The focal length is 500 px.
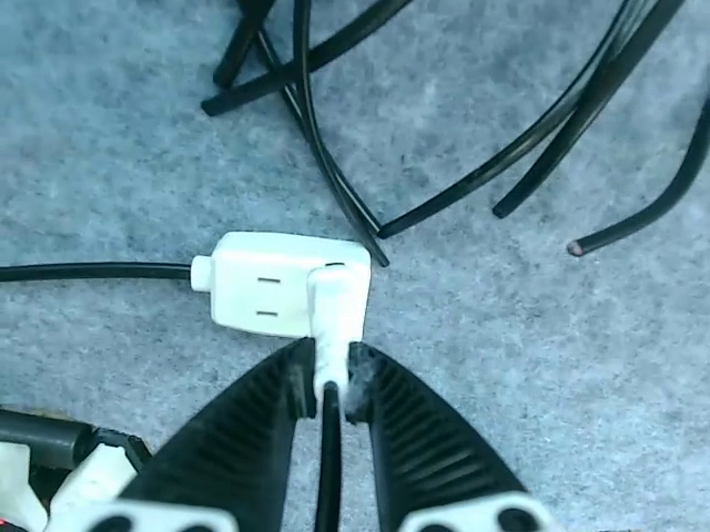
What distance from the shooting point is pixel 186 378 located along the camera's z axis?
0.191 m

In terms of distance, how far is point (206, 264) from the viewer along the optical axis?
0.518ft

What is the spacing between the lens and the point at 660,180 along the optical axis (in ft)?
0.513

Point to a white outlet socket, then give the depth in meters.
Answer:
(261,283), 0.153 meters

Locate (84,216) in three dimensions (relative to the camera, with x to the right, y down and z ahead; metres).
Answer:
(-0.091, -0.016, 0.162)

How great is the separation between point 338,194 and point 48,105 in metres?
0.088

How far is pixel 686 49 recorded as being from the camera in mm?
140

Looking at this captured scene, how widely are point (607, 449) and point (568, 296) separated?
78mm

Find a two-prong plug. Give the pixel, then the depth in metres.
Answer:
(336, 305), 0.131 metres

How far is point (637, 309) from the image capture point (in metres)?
0.177

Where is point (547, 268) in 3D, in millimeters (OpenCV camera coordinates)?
(61, 1, 170)

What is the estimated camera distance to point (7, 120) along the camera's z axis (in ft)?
0.486

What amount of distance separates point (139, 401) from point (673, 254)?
0.201 metres

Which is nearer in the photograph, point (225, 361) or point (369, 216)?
point (369, 216)

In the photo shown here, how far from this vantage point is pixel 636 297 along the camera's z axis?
175mm

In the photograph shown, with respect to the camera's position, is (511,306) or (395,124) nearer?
(395,124)

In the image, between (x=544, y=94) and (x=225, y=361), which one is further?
(x=225, y=361)

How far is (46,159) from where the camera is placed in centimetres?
15.4

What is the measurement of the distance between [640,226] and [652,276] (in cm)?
2.1
